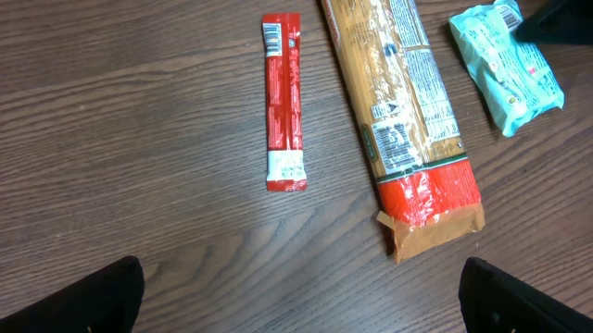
lens-to-spot at (355, 124) distance (inches)	11
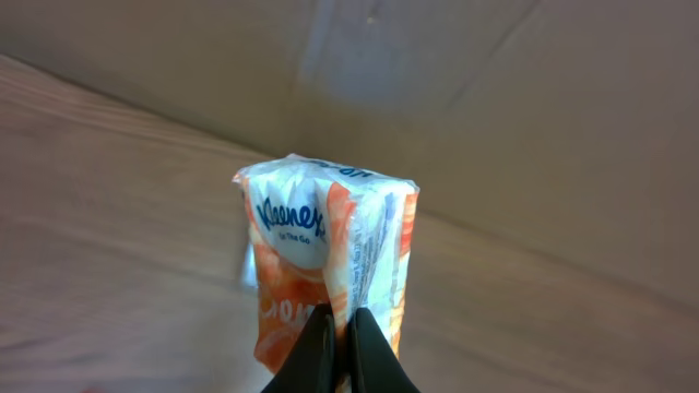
lens-to-spot at (429, 122) distance (inches)	14
